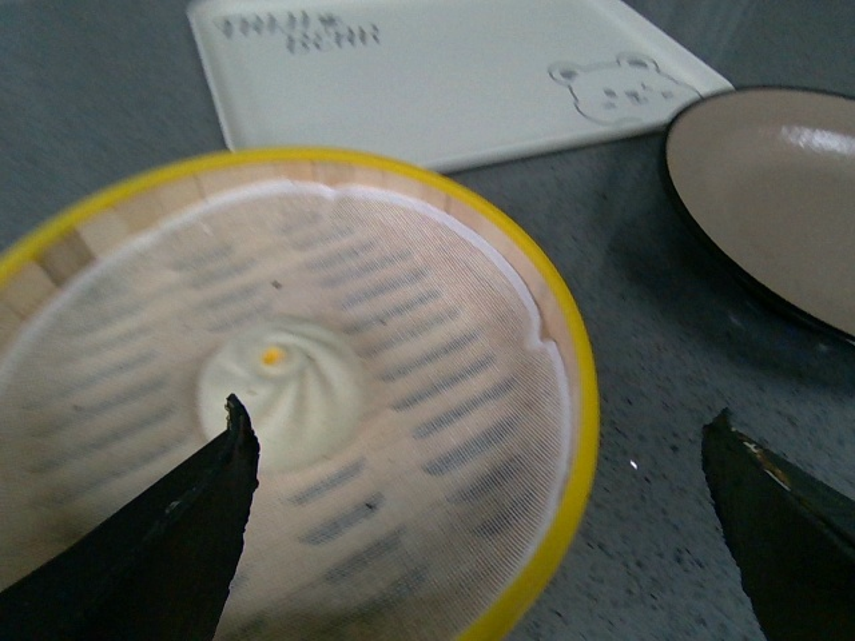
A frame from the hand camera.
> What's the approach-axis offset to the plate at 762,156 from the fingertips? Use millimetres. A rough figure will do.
268 millimeters.
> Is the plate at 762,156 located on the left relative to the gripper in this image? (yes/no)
No.
